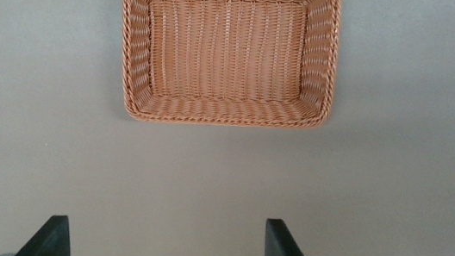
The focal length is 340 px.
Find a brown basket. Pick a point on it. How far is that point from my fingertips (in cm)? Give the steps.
Where the fingertips would meet: pixel (167, 236), depth ≈ 16.4 cm
Brown basket: pixel (227, 46), depth ≈ 59.9 cm
Ahead = object depth - fingertip depth = 59.9 - 16.4 = 43.5 cm
Right of the fingertips ≈ 7.9 cm
Down from the fingertips ≈ -17.6 cm
Straight-line distance = √(ahead² + right² + down²) = √(43.5² + 7.9² + (-17.6)²) = 47.6 cm
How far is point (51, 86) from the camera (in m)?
0.624
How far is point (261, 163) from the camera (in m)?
0.641
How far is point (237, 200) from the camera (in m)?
0.656
